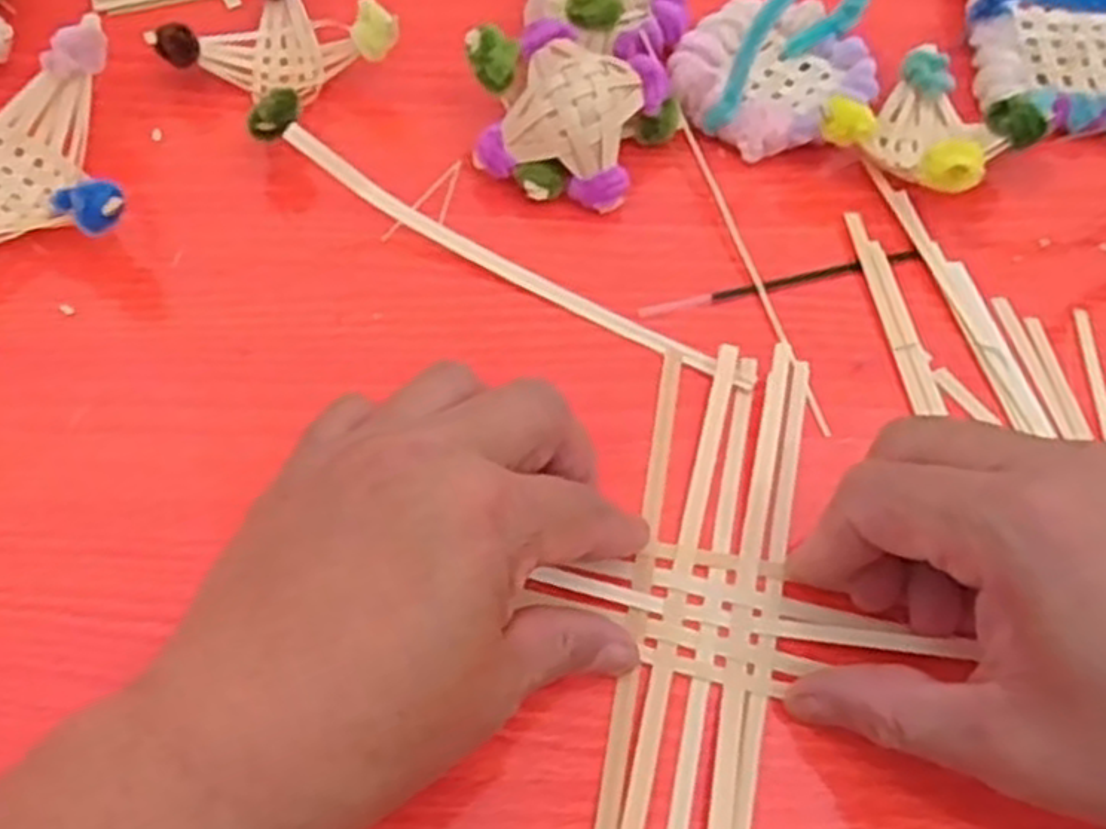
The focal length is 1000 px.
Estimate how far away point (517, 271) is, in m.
0.312
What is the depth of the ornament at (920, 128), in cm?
33.3
